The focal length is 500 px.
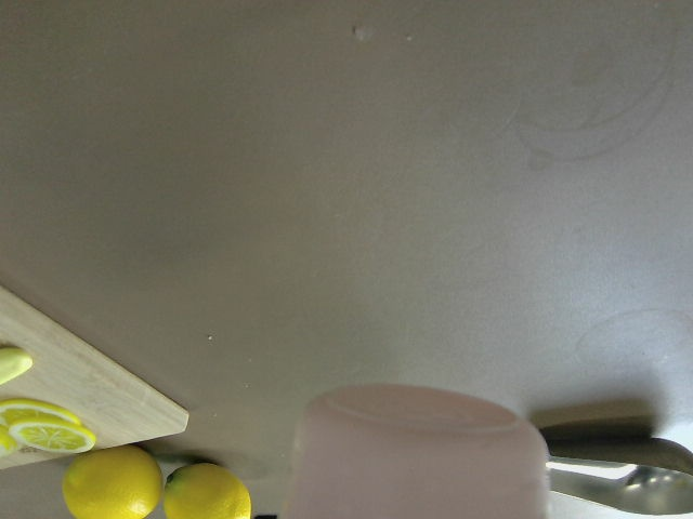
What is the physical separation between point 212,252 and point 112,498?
0.879 feet

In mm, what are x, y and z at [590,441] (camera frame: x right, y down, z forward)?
(203, 154, 418)

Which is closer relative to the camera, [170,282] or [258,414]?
[170,282]

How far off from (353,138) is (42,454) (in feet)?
1.291

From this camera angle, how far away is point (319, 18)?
171mm

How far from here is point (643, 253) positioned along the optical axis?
0.260m

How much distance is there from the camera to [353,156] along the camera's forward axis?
0.214 m

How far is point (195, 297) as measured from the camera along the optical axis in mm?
288

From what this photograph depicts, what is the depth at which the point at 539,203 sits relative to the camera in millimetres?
235

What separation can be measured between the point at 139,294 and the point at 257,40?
0.558ft

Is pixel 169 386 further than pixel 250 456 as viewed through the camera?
No

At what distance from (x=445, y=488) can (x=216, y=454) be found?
1.408 ft

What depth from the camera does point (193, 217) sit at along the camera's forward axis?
0.241 metres

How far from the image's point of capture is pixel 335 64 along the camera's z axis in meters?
0.184

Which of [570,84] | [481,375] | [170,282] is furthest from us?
[481,375]

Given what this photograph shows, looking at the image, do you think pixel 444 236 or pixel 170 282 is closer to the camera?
pixel 444 236

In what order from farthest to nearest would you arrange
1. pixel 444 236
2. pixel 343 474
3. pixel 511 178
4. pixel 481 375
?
pixel 481 375
pixel 444 236
pixel 511 178
pixel 343 474

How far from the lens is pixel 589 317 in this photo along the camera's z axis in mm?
302

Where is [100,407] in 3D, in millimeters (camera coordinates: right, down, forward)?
(-175, 106, 353)

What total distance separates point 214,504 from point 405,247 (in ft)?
1.053

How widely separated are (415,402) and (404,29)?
0.126m

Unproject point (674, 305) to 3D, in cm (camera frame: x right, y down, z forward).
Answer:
(19.2, 2.8, 29.4)

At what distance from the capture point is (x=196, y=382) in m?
0.362
